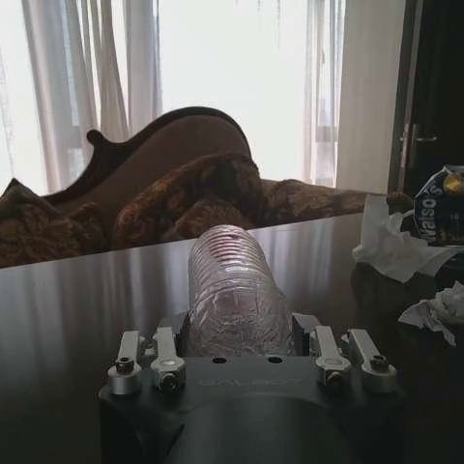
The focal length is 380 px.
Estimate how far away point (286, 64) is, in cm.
266.2
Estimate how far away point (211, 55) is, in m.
2.384
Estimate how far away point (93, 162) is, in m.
1.594
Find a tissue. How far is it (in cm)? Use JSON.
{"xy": [391, 246], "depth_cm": 37.1}
